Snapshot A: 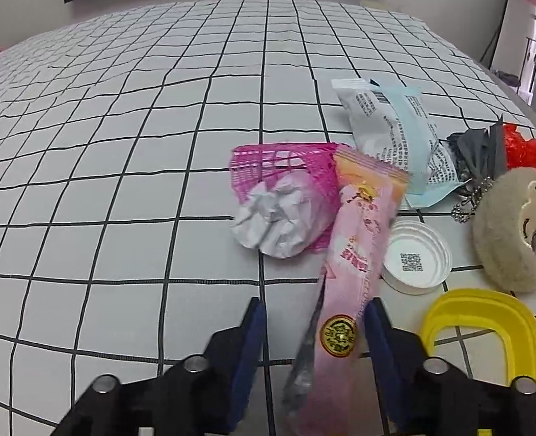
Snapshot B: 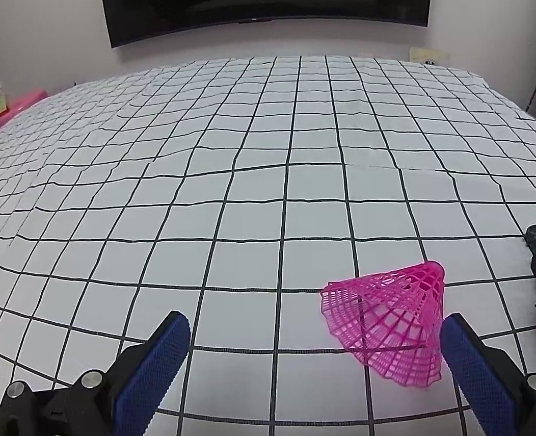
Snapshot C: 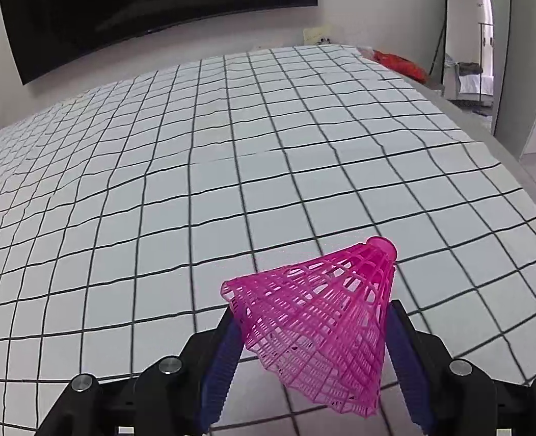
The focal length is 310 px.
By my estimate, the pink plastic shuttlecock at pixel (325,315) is 0.105m from the camera.
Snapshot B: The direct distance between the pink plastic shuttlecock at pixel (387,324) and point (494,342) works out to 0.066m.
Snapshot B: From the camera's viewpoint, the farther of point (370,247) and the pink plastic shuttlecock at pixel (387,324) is point (370,247).
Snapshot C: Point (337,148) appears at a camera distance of 0.298m.
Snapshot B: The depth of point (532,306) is 0.138m.
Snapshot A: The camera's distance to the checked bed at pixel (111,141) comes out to 0.214m.
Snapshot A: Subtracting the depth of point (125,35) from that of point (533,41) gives 0.512m.
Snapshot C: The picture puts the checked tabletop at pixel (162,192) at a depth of 0.283m.
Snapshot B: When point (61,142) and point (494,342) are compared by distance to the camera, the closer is point (494,342).
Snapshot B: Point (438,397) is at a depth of 0.118m.
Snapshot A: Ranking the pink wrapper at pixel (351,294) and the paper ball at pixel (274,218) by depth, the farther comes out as the paper ball.
